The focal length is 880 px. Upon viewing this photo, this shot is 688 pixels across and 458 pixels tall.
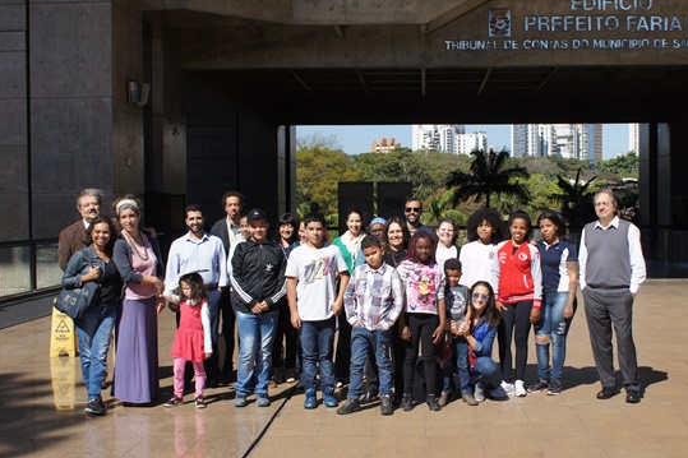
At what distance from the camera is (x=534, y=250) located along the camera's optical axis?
7552mm

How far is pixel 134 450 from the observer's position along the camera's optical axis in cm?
596

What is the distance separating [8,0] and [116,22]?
196 centimetres

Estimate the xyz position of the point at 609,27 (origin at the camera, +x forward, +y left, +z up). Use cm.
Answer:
(1901, -570, 433)

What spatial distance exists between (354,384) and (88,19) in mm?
11125

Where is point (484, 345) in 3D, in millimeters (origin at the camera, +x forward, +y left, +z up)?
(7475, -1192, -986)

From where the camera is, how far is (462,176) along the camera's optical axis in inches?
1650

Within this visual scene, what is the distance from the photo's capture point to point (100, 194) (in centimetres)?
792

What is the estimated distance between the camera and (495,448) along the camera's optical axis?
19.7 feet

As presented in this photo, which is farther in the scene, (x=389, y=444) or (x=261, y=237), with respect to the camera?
(x=261, y=237)

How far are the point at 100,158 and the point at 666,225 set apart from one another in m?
21.3

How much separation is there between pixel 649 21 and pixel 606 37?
3.14ft

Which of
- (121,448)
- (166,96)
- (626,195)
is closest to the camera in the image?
(121,448)

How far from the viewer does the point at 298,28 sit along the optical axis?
19438 millimetres

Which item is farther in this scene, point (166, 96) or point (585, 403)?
point (166, 96)

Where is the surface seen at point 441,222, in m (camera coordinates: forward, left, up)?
(8.12, -0.89, 0.06)

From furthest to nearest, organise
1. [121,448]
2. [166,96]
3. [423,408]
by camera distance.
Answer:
1. [166,96]
2. [423,408]
3. [121,448]

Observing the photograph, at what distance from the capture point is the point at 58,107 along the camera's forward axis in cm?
1601

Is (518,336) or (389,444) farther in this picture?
(518,336)

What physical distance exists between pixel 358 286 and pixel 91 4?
10.9m

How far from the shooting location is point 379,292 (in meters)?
6.99

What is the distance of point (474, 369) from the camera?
747cm

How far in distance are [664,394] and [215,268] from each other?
4050 millimetres
